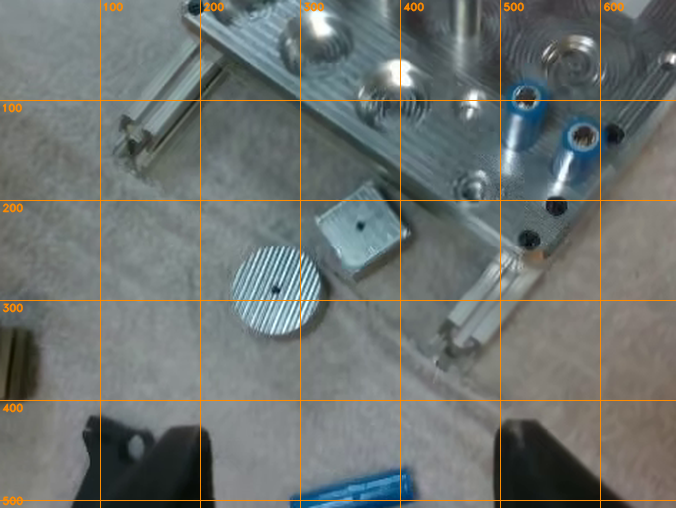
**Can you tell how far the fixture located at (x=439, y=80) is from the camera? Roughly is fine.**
46 centimetres

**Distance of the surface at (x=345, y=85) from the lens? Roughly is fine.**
46 centimetres

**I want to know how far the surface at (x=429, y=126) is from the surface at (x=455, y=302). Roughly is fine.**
10 centimetres

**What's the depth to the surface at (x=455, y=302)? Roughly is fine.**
49 centimetres

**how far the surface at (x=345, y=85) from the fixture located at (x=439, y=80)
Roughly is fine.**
5 centimetres

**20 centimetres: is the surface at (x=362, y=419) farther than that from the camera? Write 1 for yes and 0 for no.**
1

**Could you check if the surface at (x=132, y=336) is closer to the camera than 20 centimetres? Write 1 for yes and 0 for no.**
0

